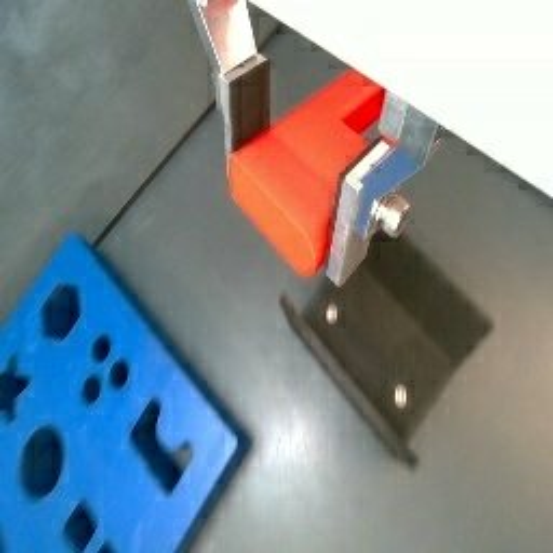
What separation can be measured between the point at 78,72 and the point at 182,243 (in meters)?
0.161

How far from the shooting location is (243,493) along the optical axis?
290 mm

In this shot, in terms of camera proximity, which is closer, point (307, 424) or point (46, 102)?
point (307, 424)

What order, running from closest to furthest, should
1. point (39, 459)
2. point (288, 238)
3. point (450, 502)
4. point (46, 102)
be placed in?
1. point (288, 238)
2. point (450, 502)
3. point (39, 459)
4. point (46, 102)

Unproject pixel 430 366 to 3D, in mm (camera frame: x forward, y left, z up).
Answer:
(280, -134, -54)

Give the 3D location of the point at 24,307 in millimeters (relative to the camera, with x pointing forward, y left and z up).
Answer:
(318, 233, -21)

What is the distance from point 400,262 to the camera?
285 mm

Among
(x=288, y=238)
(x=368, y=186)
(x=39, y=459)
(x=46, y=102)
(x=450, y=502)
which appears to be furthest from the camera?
(x=46, y=102)

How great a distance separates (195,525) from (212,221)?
21.4cm

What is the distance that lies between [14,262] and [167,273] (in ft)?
0.524

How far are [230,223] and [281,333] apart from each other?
10.5 centimetres

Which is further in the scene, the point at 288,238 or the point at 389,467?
the point at 389,467

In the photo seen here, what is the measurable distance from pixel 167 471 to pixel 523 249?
338mm

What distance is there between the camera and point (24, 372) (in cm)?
30.2

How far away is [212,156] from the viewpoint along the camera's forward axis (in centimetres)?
37.9

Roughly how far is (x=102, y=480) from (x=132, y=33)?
317mm

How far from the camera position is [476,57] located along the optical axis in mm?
61

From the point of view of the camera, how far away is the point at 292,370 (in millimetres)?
307

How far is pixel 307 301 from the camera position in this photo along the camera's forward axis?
0.319 metres

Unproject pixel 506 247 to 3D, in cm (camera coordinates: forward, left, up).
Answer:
(29.7, -21.0, 2.1)

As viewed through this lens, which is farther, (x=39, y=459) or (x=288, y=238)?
(x=39, y=459)

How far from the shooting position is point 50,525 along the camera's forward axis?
10.40 inches

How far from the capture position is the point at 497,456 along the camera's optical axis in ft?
0.855
